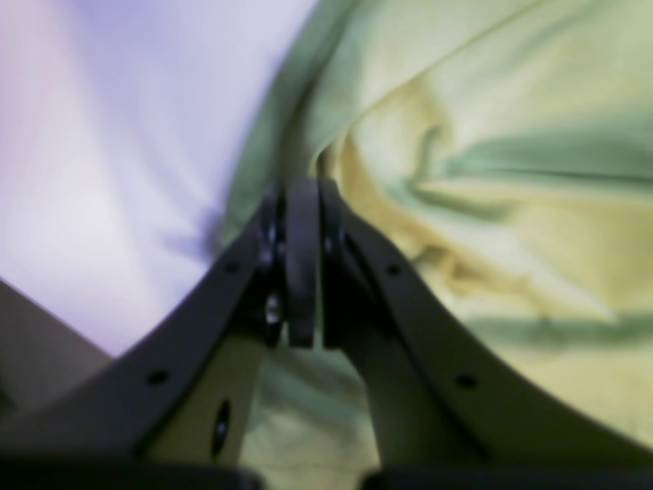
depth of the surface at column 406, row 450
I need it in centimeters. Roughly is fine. 7
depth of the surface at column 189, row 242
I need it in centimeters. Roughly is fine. 22
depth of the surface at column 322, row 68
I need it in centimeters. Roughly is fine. 17
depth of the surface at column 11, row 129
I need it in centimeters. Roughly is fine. 22
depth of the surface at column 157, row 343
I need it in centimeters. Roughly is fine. 6
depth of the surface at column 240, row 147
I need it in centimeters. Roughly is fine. 19
